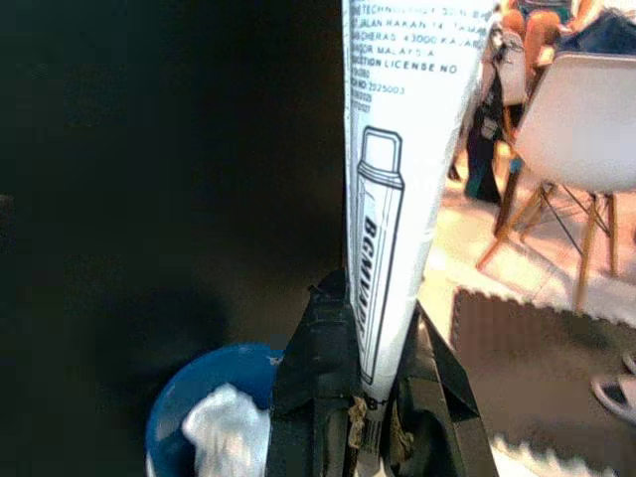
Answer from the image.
* **range to point (325, 366) (centimeters):** 6.6
* **the bucket @ (195, 402) depth from viewpoint (centimeters):** 74.0
* **the packet @ (390, 179) depth from viewpoint (centimeters):** 6.0
* **point (284, 413) distance from viewpoint (centimeters):** 6.4
* **camera-to-point (218, 364) distance (centimeters):** 75.2
* **depth to point (364, 338) (centimeters):** 6.8
